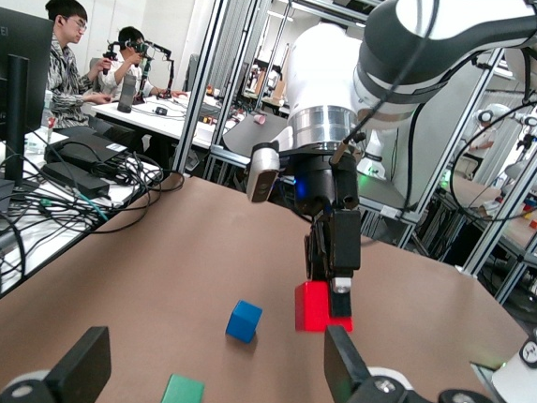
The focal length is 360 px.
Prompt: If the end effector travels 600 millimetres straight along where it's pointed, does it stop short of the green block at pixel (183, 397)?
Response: Nope

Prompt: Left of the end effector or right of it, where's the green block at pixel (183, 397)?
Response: Left

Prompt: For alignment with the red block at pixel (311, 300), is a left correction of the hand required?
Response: Nope

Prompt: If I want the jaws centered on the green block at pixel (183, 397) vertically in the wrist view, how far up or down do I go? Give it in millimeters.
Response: Down: 225 millimetres

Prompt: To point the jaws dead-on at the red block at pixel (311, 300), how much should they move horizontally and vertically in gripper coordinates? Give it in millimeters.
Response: Right: 95 millimetres, down: 87 millimetres

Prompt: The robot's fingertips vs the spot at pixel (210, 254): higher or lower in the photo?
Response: Lower

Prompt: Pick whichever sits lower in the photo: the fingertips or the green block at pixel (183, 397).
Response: The green block at pixel (183, 397)

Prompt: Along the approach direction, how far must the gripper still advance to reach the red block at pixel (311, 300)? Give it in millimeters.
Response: Around 267 millimetres

